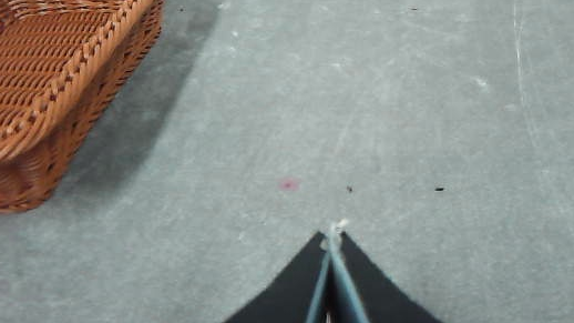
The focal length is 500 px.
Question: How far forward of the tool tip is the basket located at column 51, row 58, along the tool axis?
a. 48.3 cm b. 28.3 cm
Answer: b.

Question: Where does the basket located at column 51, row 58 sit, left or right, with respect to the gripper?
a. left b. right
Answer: a.

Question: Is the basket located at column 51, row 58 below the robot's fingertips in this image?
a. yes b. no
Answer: b.

